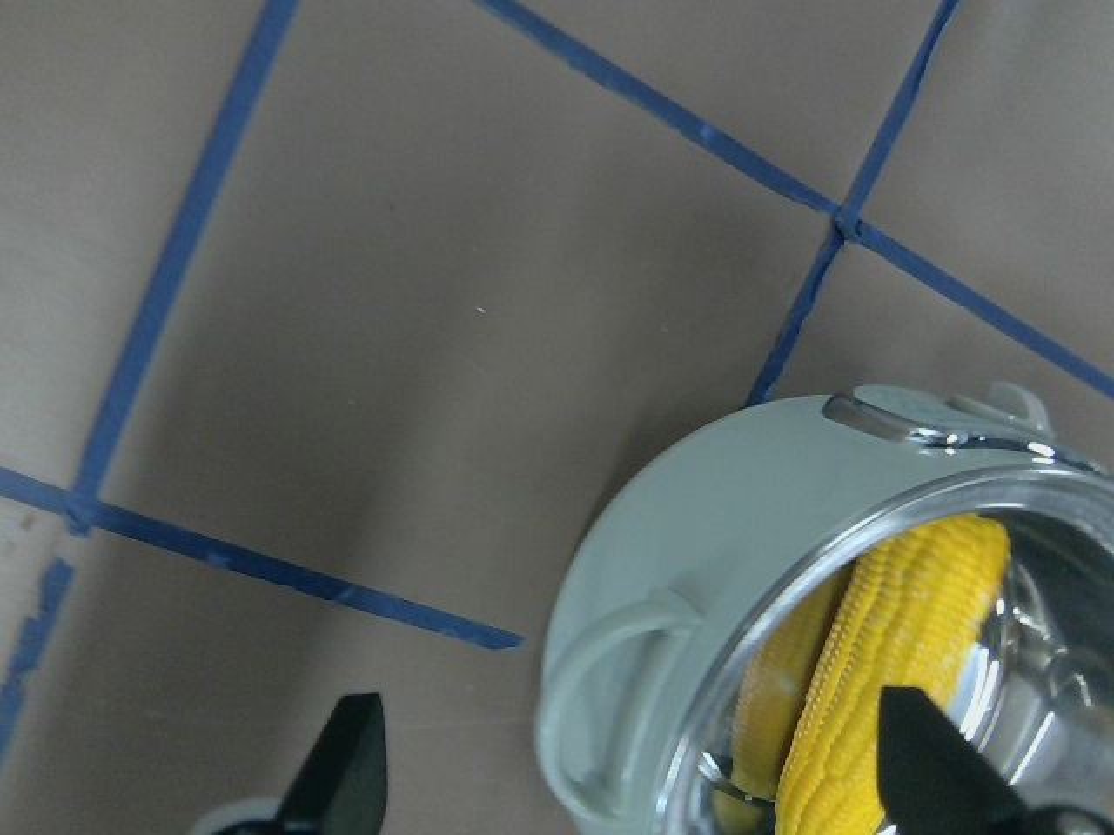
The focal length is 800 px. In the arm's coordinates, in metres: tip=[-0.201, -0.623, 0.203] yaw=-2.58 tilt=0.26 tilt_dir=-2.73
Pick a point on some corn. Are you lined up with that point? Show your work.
Corn: pixel (918, 599)
Where the gripper would land: (472, 485)
Error right in the image: about 0.161 m
Error up in the image: about -0.035 m
Image right, in the arm's axes = (cos(yaw), sin(yaw)) = (cos(-2.58), sin(-2.58)) = (-0.846, -0.533)
Image up, in the arm's axes = (-sin(yaw), cos(yaw)) = (0.533, -0.846)
Move = error right * image right + error up * image up = 0.161 * (-0.846, -0.533) + (-0.035) * (0.533, -0.846) = (-0.155, -0.056) m
New position = tip + move = (-0.201, -0.623) + (-0.155, -0.056) = (-0.356, -0.679) m
Distance to move = sqrt((-0.155)^2 + (-0.056)^2) = 0.165 m
Lined up (within 0.02 m)? 0.165 >= 0.02, so no
